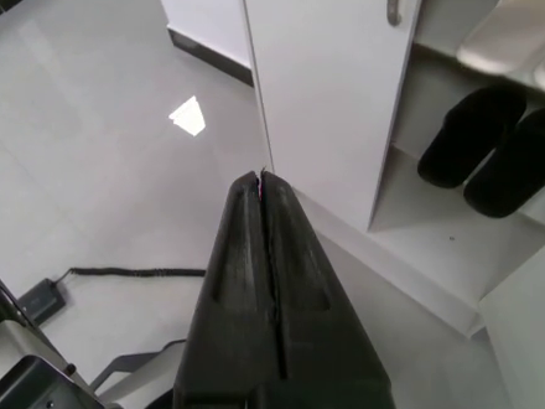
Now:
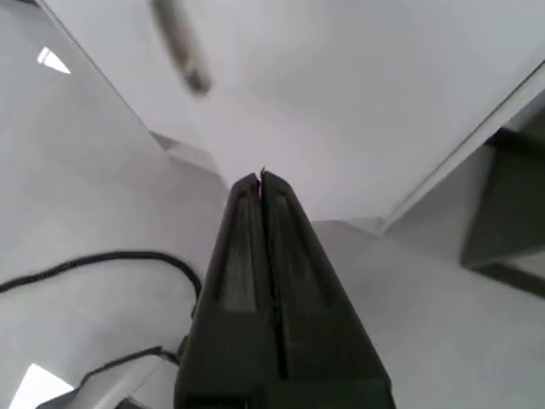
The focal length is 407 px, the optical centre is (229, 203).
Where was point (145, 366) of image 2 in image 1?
hidden
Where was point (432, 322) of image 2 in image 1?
out of view
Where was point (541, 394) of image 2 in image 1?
out of view
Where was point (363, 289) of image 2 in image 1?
[436, 385]
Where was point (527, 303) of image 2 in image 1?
out of view
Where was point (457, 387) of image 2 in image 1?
out of view
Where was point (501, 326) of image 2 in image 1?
out of view
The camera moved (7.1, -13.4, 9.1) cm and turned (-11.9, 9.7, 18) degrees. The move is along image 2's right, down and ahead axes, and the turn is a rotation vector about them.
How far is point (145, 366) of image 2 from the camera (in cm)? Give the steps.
Same point in image 1: hidden, so can't triangulate
Depth by eye: about 77.6 cm
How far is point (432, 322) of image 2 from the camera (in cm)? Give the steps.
Same point in image 1: out of view, so can't triangulate
Depth by eye: about 96.3 cm
